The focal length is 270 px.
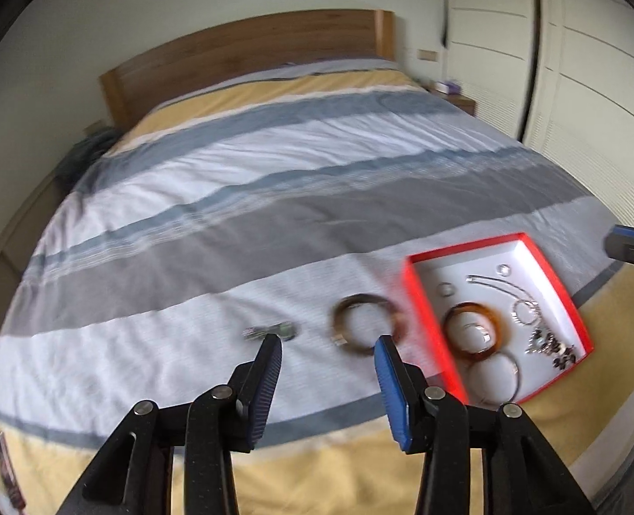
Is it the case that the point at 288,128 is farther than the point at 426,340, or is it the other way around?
the point at 288,128

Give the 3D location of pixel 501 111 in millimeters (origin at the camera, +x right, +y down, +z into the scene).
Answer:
(1150, -956, 1220)

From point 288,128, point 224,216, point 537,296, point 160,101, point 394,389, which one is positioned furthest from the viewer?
point 160,101

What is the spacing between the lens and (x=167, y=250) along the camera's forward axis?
420 mm

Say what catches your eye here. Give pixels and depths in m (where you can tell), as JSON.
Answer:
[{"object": "brown bangle", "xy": [368, 327]}, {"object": "red box", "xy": [414, 281], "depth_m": 0.286}]

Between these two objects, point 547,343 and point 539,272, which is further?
point 539,272

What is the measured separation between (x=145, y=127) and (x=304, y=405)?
1.381 m

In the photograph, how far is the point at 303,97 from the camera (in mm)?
1020

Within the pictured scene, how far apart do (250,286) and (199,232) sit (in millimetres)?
174

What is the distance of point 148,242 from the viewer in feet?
1.465

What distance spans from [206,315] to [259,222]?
0.579 feet

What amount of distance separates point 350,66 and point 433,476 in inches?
62.50

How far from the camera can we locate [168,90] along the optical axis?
1.213 m

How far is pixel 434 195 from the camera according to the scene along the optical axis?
0.443 m

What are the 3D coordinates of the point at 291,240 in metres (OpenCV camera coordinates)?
(-0.036, -0.025, 0.390)

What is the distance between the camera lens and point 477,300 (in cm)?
29.6

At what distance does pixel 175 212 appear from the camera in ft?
1.641

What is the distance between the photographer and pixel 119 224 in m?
0.507
